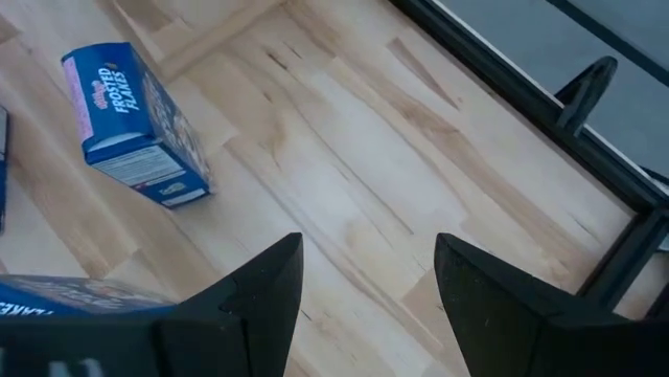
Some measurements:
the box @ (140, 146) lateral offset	12.4 cm left.
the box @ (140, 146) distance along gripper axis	9.2 cm.
